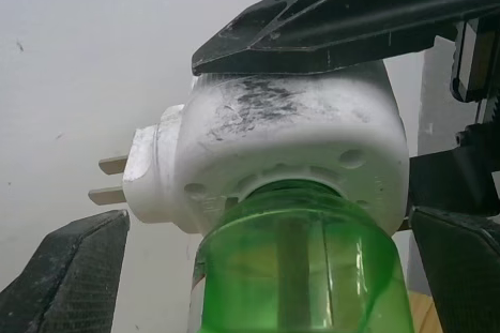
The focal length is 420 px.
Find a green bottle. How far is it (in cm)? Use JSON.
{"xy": [300, 320], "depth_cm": 7.2}
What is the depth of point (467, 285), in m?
0.077
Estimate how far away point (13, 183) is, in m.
0.187
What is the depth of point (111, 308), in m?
0.089
